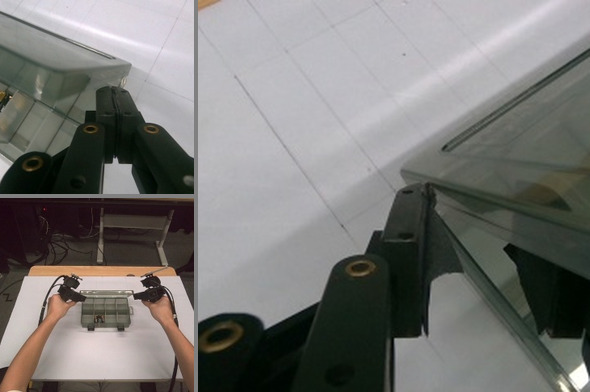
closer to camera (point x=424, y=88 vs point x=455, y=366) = point x=455, y=366
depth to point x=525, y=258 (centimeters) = 8.5
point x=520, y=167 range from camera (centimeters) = 17.3
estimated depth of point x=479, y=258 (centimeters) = 16.4
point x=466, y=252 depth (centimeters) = 16.6
